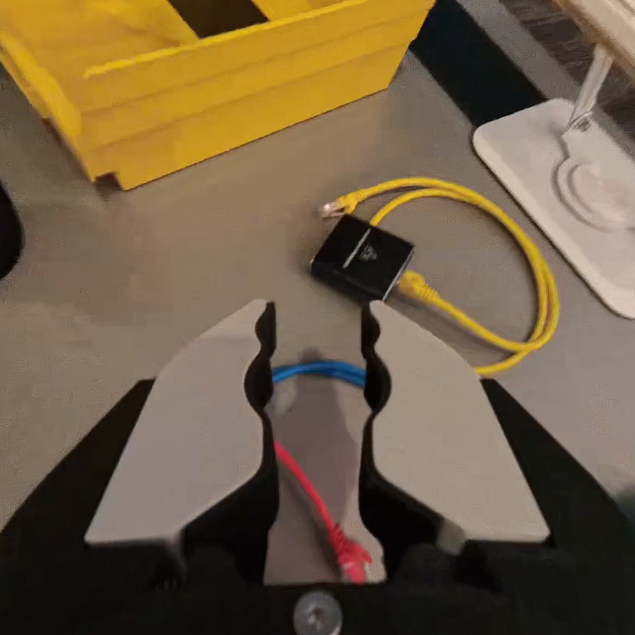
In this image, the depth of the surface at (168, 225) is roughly 30 centimeters.
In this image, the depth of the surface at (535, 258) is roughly 34 centimeters.
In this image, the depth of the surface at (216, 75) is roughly 26 centimeters.
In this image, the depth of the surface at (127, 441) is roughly 8 centimeters.
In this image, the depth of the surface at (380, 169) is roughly 36 centimeters.
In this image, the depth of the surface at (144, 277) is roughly 28 centimeters.
